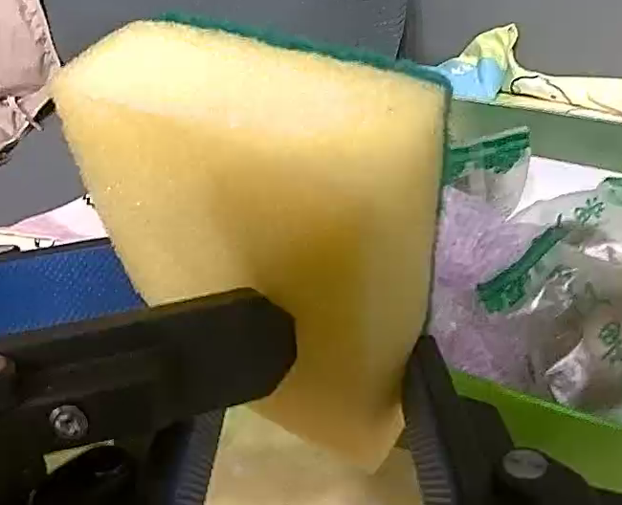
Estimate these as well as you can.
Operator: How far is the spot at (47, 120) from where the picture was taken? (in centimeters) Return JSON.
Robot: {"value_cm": 61.6}
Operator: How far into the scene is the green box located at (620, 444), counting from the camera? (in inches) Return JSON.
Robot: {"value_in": 6.5}
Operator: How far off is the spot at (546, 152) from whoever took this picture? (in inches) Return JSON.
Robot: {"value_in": 13.0}
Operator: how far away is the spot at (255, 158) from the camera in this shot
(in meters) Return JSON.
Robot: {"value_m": 0.076}
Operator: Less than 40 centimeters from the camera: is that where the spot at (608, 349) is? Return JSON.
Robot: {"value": true}
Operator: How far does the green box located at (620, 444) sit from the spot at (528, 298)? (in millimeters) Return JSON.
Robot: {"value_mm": 78}
